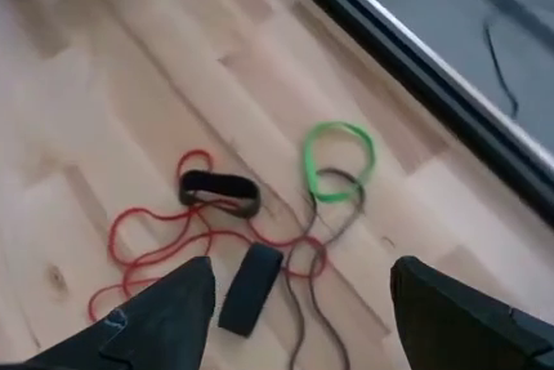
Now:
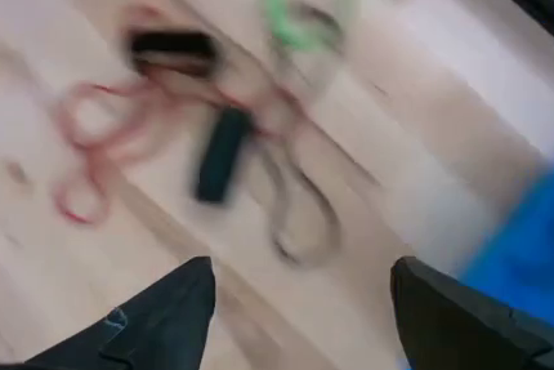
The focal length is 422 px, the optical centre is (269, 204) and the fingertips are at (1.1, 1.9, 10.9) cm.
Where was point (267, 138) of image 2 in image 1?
[291, 276]
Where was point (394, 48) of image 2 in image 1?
[405, 208]
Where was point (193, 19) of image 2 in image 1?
[243, 170]
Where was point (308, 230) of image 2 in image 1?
out of view
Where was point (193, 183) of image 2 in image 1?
[219, 309]
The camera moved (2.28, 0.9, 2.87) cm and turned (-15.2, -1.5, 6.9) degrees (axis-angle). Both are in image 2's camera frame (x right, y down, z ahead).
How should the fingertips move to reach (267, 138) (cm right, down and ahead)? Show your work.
In image 1: (291, 276)
Lens distortion: small
Corrected for the turn = (291, 276) rotated by (15.2, 1.5, -6.9) degrees = (304, 160)
Shift in x = 304 - 267 = 37 px
Pixels from centre = 304 - 269 = 35 px
Depth = (focal length · move right - pixels from centre · move ahead) / shift = (422 · 2.28 - 35 · 2.87) / 37 = (962.16 - 100.45) / 37 = 861.71 / 37 = 23.3 cm
Right of the camera = (x - centre x) · depth / focal length = (267 - 269) · 23.3 / 422 = -0.1 cm
Down from the camera = (y - centre y) · depth / focal length = (138 - 204) · 23.3 / 422 = -3.6 cm
From the fingertips = (right, down, depth) - fingertips = (-0.1, -3.6, 23.3) - (1.1, 1.9, 10.9) = (-1.2, -5.5, 12.4) cm
Between the fingers? no
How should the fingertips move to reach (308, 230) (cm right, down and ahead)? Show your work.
In image 1: out of view, so can't triangulate
Estimated depth ≈ 23.3 cm
Right of the camera = (x - centre x) · depth / focal length = (308 - 269) · 23.3 / 422 = 2.2 cm
Down from the camera = (y - centre y) · depth / focal length = (230 - 204) · 23.3 / 422 = 1.4 cm
From the fingertips = (right, down, depth) - fingertips = (2.2, 1.4, 23.3) - (1.1, 1.9, 10.9) = (1.1, -0.5, 12.4) cm
Between the fingers? no
